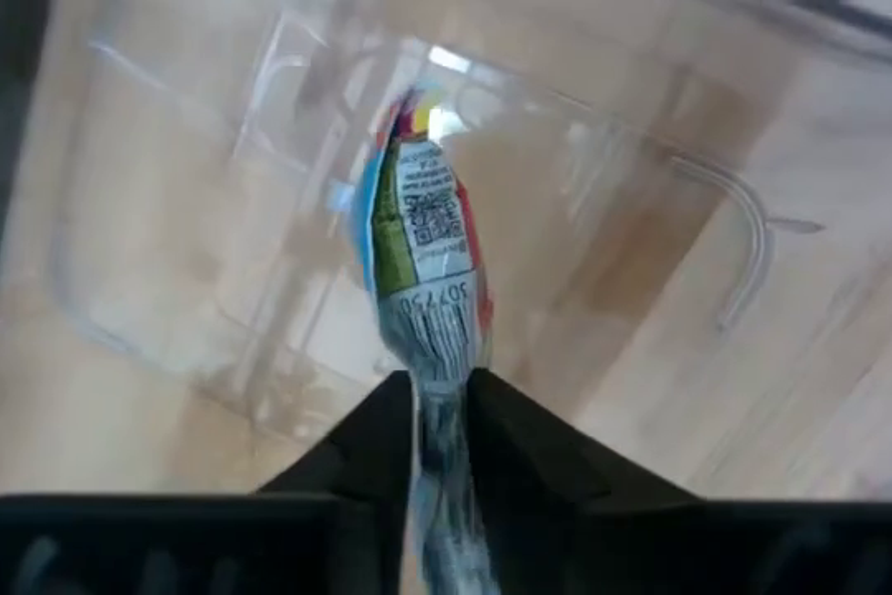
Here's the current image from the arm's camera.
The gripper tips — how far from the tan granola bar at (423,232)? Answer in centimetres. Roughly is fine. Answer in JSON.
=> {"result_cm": 3}
